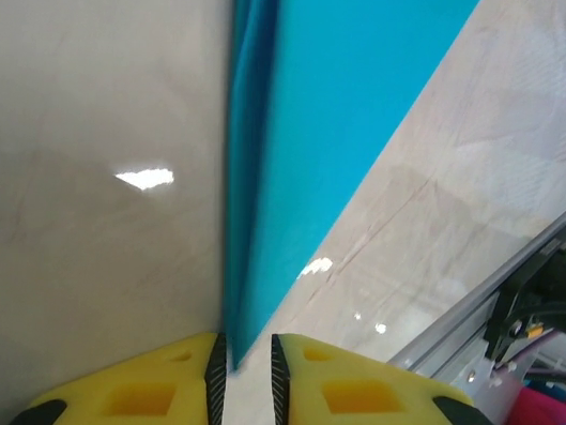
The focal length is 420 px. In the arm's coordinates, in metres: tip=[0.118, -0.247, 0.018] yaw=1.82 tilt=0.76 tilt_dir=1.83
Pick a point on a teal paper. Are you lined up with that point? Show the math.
Teal paper: pixel (348, 21)
Where the gripper would land if lowered vertically: (238, 347)
Gap right in the image ~ 0.029 m
Gap up in the image ~ 0.067 m
Image right, in the arm's axes = (cos(yaw), sin(yaw)) = (cos(1.82), sin(1.82)) = (-0.247, 0.969)
Image up, in the arm's axes = (-sin(yaw), cos(yaw)) = (-0.969, -0.247)
Move = gap right * image right + gap up * image up = 0.029 * (-0.247, 0.969) + 0.067 * (-0.969, -0.247) = (-0.072, 0.012) m
Goal = tip + move = (0.118, -0.247) + (-0.072, 0.012) = (0.046, -0.235) m
Length of the move = sqrt((-0.072)**2 + 0.012**2) = 0.073 m
Lined up (within 0.02 m)? 0.073 >= 0.02, so no
